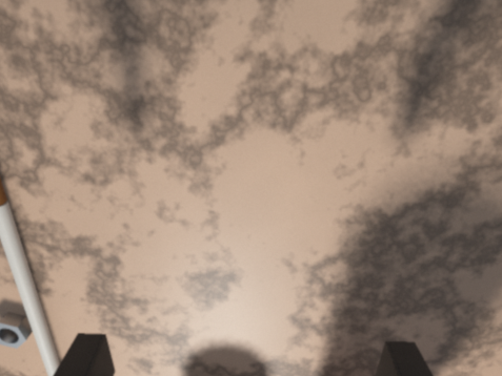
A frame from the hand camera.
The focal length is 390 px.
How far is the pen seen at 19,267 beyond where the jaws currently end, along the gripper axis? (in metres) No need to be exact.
0.05 metres
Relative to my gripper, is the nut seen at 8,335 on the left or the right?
Left
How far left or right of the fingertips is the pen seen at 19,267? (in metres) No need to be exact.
0.10 metres left
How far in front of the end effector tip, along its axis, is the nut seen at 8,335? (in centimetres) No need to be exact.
5 centimetres
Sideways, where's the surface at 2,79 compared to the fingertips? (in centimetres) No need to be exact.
9 centimetres left
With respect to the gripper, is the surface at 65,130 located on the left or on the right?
Left
